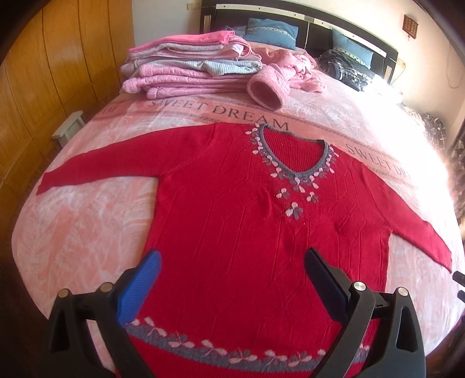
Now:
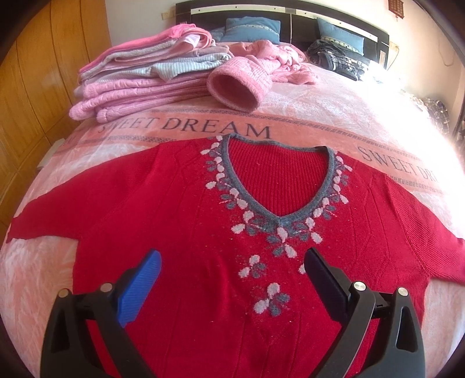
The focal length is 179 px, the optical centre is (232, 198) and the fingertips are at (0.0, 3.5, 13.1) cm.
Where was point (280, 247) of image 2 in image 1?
[296, 186]
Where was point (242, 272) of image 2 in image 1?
[278, 195]
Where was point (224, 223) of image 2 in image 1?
[266, 171]
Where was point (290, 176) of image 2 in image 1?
[300, 153]
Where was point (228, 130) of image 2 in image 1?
[261, 121]
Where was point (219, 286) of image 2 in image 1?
[266, 201]
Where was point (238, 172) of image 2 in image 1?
[270, 147]
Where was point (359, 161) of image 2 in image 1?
[345, 152]
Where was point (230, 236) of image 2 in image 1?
[270, 178]
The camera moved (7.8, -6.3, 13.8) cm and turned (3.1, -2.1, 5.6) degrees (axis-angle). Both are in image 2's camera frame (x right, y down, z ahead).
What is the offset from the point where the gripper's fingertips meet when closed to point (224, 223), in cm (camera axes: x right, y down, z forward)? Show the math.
Same point in image 1: (266, 171)
Lens distortion: small
With the camera's turn undone = (266, 171) rotated by (-3.1, 2.1, -5.6) degrees = (270, 177)
Parallax in x = 270 − 224 = 46 px
Pixels from centre = 270 − 232 = 38 px
Depth = (focal length × move right − pixels from centre × move ahead) ÷ parallax = (179 × 7.8 − 38 × 13.8) ÷ 46 = (1396.2 − 524.4) ÷ 46 = 871.8 ÷ 46 = 19.0 cm
Right of the camera = (x − centre x) × depth ÷ focal length = (224 − 232) × 19.0 ÷ 179 = -0.8 cm
Down from the camera = (y − centre y) × depth ÷ focal length = (223 − 198) × 19.0 ÷ 179 = 2.7 cm
Offset = (right, down, depth) − fingertips = (-0.8, 2.7, 19.0) − (0.0, 3.5, 13.1) = (-0.8, -0.8, 5.9) cm
Between the fingers? no
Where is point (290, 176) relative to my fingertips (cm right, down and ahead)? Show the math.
Same point in image 1: (300, 153)
Lens distortion: too large to triangulate
Depth by eye ≈ 22.2 cm
Right of the camera ≈ 7.6 cm
Down from the camera ≈ -2.8 cm
Offset = (right, down, depth) − fingertips = (7.6, -2.8, 22.2) − (0.0, 3.5, 13.1) = (7.6, -6.3, 9.1) cm
Between the fingers? no
